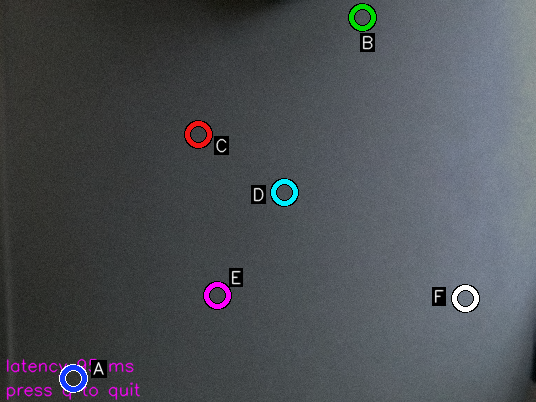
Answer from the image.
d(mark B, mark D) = 0.017 m
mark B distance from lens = 0.052 m
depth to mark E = 0.057 m
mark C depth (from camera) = 0.053 m
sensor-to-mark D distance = 0.055 m
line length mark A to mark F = 0.041 m
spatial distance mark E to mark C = 0.015 m
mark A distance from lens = 0.061 m
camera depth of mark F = 0.065 m
